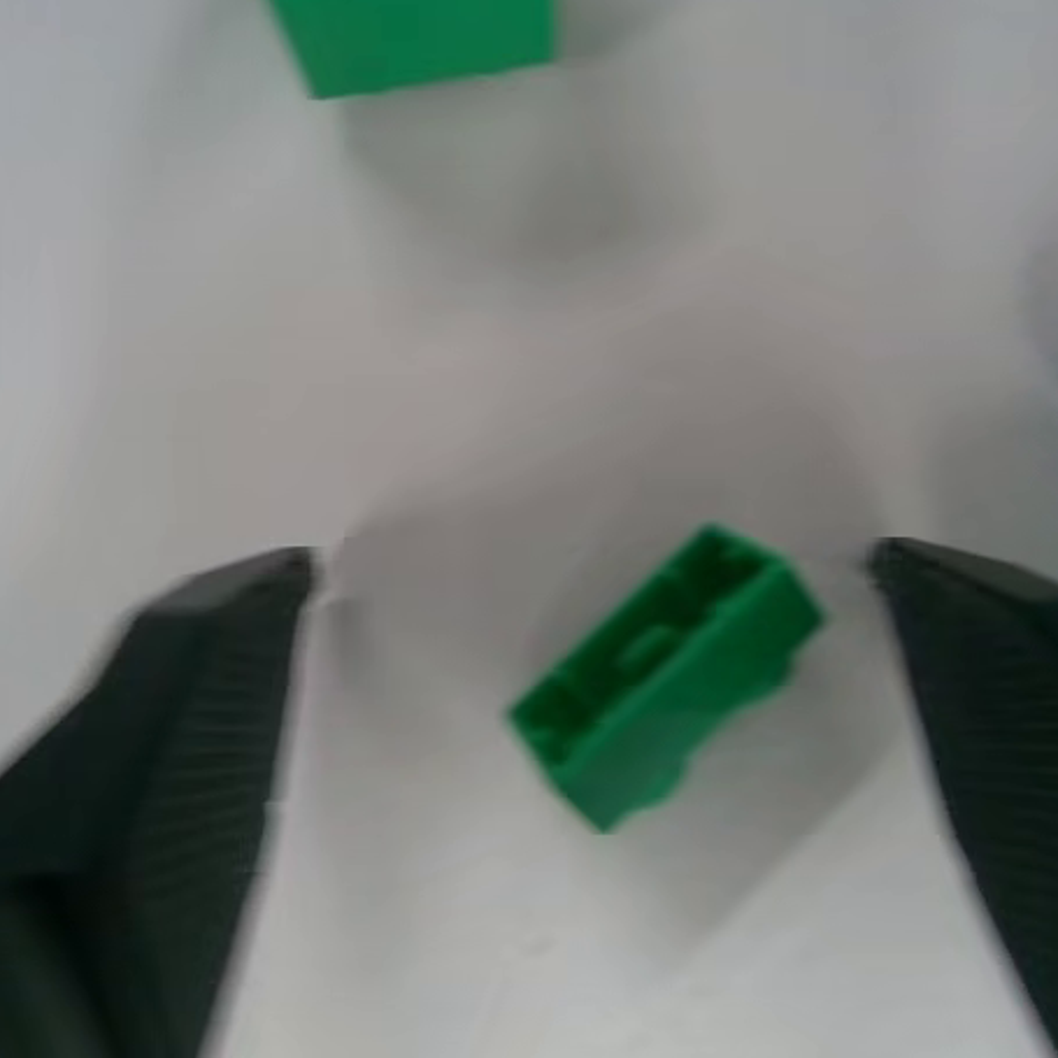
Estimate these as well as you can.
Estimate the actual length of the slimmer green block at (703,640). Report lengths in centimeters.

3.0 cm.

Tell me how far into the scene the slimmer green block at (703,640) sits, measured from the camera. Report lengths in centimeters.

It's about 8.7 cm away.

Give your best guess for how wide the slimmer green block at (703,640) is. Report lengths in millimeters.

roughly 15 mm

